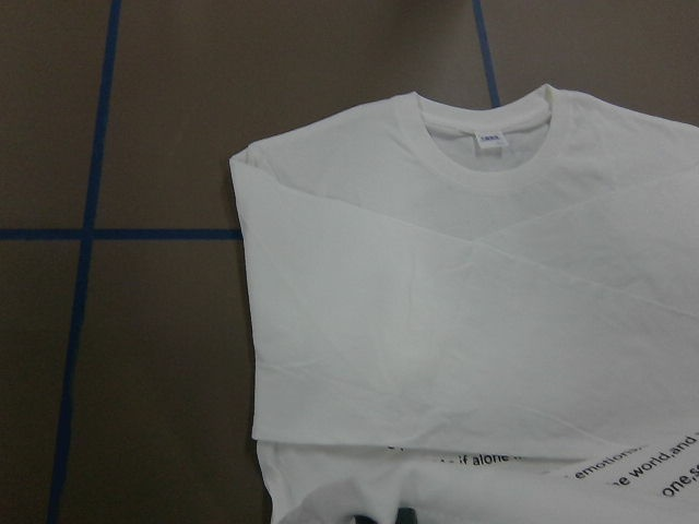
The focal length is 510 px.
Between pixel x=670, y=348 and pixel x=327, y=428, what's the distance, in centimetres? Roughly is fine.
Close to 32 cm.
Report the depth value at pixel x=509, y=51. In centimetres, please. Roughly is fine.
Roughly 58 cm.
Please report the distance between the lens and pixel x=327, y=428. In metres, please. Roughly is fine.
0.41 m, roughly.
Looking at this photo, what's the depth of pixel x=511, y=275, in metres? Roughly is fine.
It's roughly 0.47 m from the lens.
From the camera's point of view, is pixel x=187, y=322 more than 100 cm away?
no
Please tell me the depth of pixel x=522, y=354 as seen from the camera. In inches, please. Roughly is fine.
It's about 18 in away.
